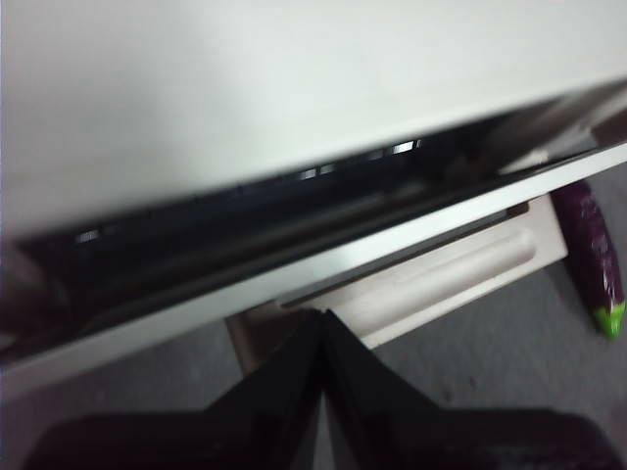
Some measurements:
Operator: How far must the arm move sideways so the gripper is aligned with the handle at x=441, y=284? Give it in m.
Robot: Right by 0.044 m
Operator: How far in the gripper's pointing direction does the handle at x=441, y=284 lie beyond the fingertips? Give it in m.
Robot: 0.045 m
